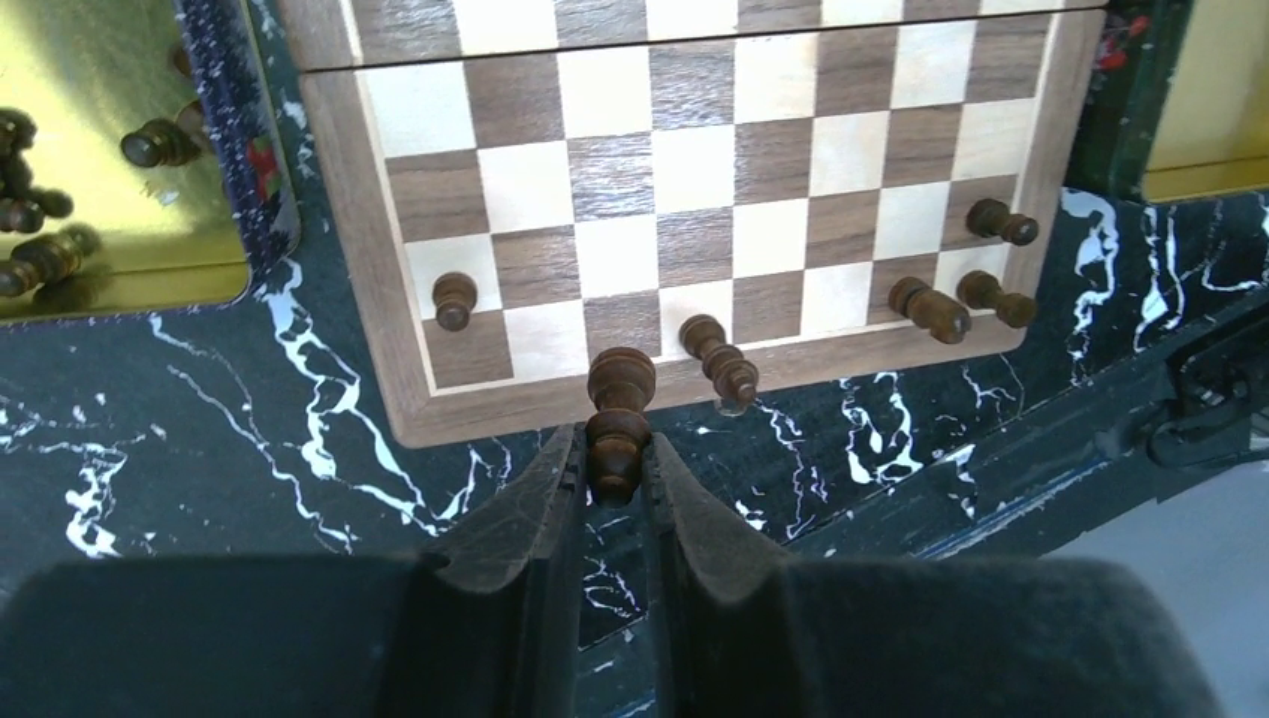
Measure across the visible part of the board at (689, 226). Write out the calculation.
True size: about 28.5 cm
Endpoints: (349, 261), (1059, 190)
Size in pixels = sqrt((1059 - 349)^2 + (261 - 190)^2) = 714 px
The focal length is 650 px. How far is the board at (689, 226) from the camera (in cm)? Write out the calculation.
Distance from the camera = focal length * true size / size in pixels = 650 * 28.5 / 714 = 25.9 cm
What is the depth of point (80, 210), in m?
0.222
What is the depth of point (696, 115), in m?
0.228
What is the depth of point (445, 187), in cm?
22.3
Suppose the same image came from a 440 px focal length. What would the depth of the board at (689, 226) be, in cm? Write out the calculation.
Distance from the camera = focal length * true size / size in pixels = 440 * 28.5 / 714 = 17.6 cm
